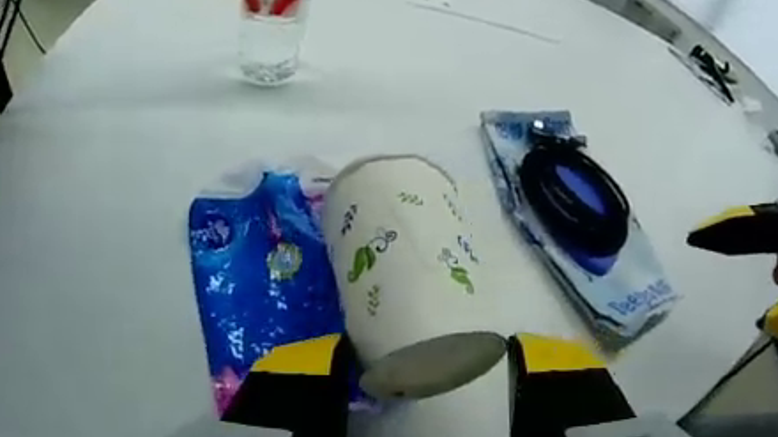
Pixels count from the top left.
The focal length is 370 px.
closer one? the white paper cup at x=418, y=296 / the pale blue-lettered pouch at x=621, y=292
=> The white paper cup.
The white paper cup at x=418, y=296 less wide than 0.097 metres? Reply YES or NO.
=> YES.
